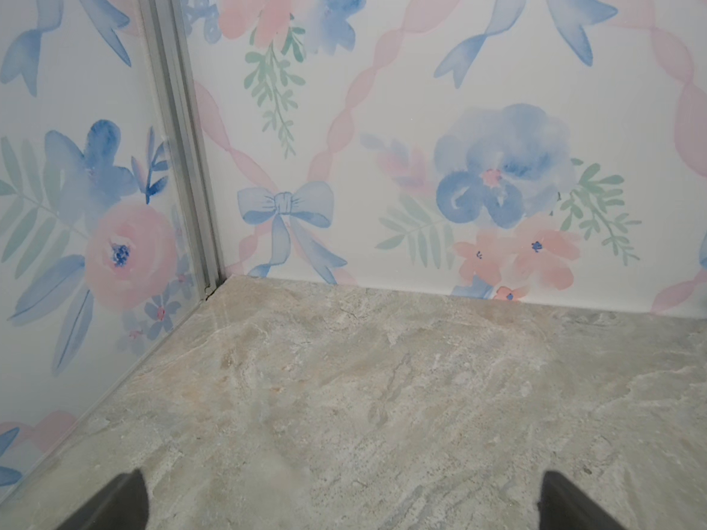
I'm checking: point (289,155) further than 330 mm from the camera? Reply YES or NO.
YES

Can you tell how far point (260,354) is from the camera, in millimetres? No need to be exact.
426

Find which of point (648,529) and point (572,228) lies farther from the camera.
point (572,228)

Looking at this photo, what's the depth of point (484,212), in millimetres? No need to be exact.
503

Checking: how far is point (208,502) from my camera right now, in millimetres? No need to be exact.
287

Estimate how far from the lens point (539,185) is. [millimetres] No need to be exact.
478

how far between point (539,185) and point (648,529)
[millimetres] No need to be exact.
324

